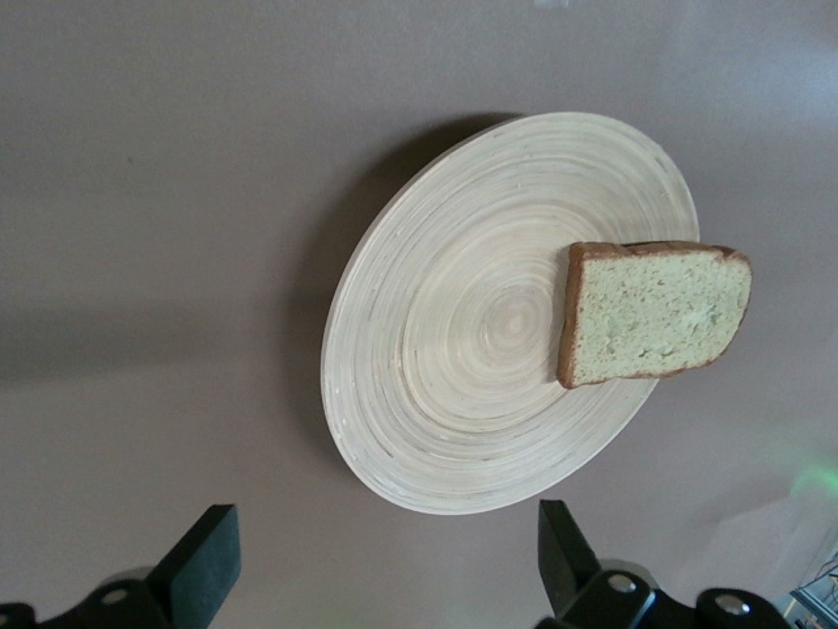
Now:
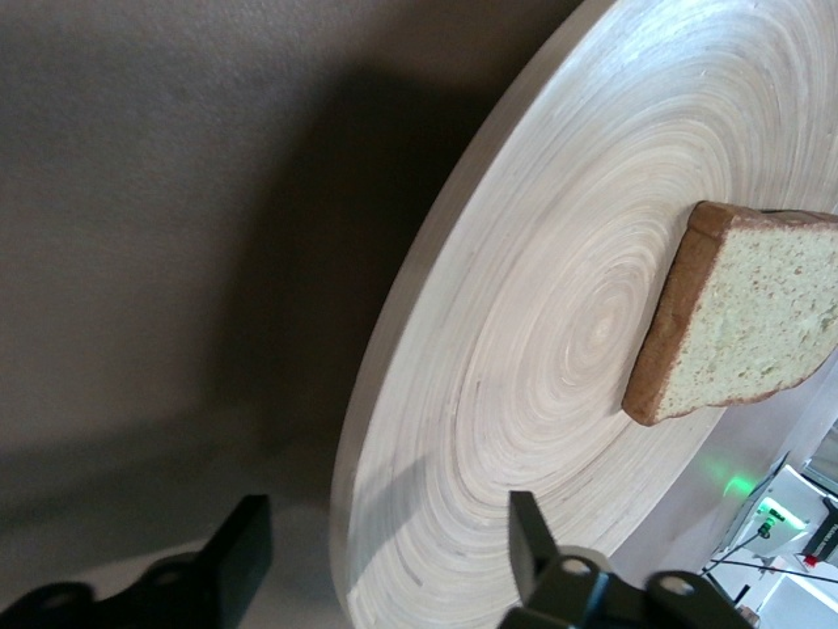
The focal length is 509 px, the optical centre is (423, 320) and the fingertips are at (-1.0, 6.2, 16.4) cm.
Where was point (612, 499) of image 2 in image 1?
[559, 443]
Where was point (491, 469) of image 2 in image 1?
[443, 404]
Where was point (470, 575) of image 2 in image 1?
[433, 466]
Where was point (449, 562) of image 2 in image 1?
[415, 452]
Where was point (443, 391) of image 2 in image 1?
[385, 352]
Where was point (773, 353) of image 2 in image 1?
[665, 340]
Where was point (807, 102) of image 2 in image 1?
[627, 181]
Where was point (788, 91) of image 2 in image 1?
[606, 178]
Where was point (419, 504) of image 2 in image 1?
[383, 410]
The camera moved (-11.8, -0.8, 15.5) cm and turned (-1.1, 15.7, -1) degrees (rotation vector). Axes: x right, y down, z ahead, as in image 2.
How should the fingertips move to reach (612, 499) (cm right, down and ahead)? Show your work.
Match in image 1: (559, 443)
Lens distortion: small
With the camera's turn undone = (559, 443) rotated by (1.1, -15.7, 1) degrees = (414, 430)
Shift in x = 414 − 612 = -198 px
Pixels from centre = 414 − 423 = -9 px
Depth = (focal length × move right − pixels from centre × move ahead) ÷ shift = (509 × (-11.8) − (-9) × 15.5) ÷ (-198) = (-6006.2 − (-139.5)) ÷ (-198) = -5866.7 ÷ (-198) = 29.6 cm
Right of the camera = (x − centre x) × depth ÷ focal length = (612 − 423) × 29.6 ÷ 509 = 11.0 cm
Down from the camera = (y − centre y) × depth ÷ focal length = (499 − 320) × 29.6 ÷ 509 = 10.4 cm
From the fingertips = (right, down, depth) − fingertips = (11.0, 10.4, 29.6) − (-1.0, 6.2, 16.4) = (12.0, 4.2, 13.2) cm
Between the fingers? no
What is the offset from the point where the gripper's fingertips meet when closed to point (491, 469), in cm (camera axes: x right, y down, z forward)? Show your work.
Match in image 1: (443, 404)
Lens distortion: small
With the camera's turn undone = (443, 404) rotated by (1.1, -15.7, 1) degrees = (300, 395)
Shift in x = 300 − 491 = -191 px
Pixels from centre = 300 − 423 = -123 px
Depth = (focal length × move right − pixels from centre × move ahead) ÷ shift = (509 × (-11.8) − (-123) × 15.5) ÷ (-191) = (-6006.2 − (-1906.5)) ÷ (-191) = -4099.7 ÷ (-191) = 21.5 cm
Right of the camera = (x − centre x) × depth ÷ focal length = (491 − 423) × 21.5 ÷ 509 = 2.9 cm
Down from the camera = (y − centre y) × depth ÷ focal length = (469 − 320) × 21.5 ÷ 509 = 6.3 cm
From the fingertips = (right, down, depth) − fingertips = (2.9, 6.3, 21.5) − (-1.0, 6.2, 16.4) = (3.9, 0.1, 5.1) cm
Between the fingers? no
